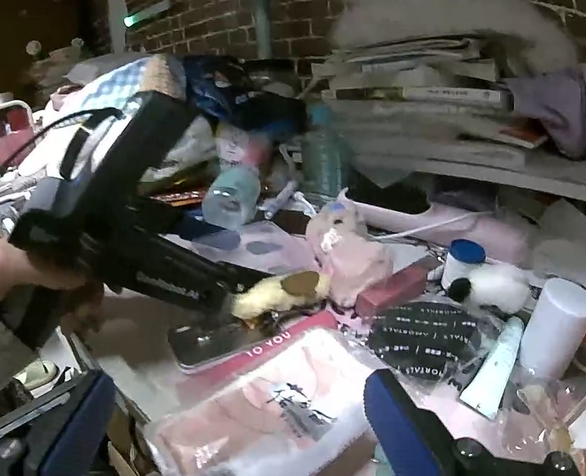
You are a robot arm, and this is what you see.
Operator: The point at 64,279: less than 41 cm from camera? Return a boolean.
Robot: true
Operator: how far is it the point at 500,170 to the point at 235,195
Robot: 25.0 cm
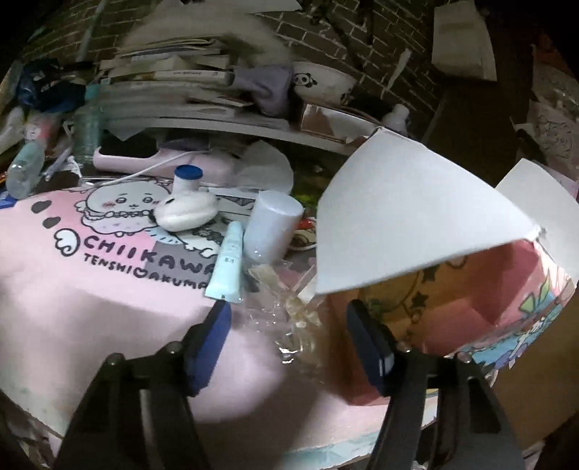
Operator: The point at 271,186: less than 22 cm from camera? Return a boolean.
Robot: false
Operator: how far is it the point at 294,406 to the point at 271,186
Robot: 25.2 cm
